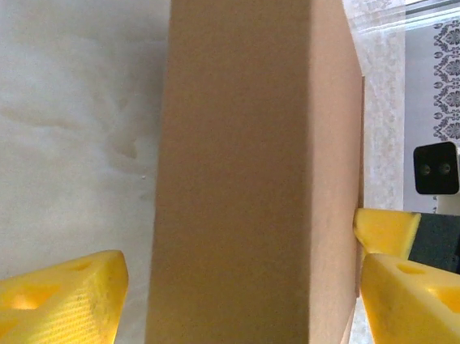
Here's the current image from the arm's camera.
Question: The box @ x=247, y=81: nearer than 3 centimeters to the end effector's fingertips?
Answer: No.

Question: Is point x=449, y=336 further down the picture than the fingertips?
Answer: Yes.

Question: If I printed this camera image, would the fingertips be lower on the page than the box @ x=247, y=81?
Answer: Yes.

